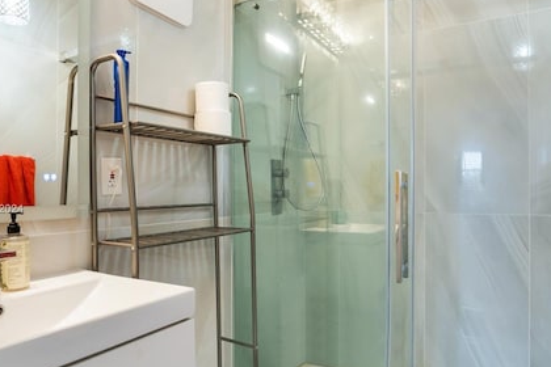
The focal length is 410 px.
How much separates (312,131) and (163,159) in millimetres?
773

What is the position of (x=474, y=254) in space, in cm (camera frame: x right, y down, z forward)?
(98, 36, 199)

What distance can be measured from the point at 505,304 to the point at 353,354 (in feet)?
2.53

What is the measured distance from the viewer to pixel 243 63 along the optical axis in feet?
6.11

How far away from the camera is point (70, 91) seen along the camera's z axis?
1175 mm

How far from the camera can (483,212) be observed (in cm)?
198

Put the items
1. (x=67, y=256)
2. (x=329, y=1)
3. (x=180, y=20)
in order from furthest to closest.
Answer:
(x=329, y=1) → (x=180, y=20) → (x=67, y=256)

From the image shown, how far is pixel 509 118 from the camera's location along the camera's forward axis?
1952 millimetres

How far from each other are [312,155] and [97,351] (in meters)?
1.42

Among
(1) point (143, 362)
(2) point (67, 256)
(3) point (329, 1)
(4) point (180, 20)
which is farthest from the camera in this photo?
(3) point (329, 1)

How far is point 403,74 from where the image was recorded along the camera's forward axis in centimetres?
159

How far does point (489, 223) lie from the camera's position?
6.45 ft

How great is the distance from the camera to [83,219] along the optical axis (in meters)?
1.18

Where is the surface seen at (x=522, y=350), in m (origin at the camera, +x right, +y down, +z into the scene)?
(1.16, 0.79, 1.87)

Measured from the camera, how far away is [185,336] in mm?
845

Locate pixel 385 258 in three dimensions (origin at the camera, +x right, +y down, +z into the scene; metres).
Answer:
(0.43, 0.30, 1.59)

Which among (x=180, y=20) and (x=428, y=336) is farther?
(x=428, y=336)

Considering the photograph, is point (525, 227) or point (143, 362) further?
point (525, 227)

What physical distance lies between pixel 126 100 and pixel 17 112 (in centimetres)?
26

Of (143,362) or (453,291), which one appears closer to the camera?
(143,362)

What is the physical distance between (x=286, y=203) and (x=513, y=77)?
122cm

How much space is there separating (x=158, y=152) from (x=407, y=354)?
1.21 m

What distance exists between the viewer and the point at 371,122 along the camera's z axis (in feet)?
5.47
